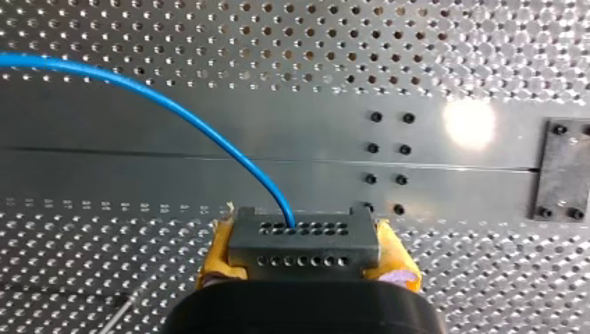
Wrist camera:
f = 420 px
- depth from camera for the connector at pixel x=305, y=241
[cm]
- 11 centimetres.
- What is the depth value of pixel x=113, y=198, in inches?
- 17 inches.
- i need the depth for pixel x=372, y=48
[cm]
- 39 centimetres.
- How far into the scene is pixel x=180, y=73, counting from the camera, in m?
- 0.40 metres.
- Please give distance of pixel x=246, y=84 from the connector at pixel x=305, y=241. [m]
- 0.31 metres.
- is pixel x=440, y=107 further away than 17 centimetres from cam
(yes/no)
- Yes.
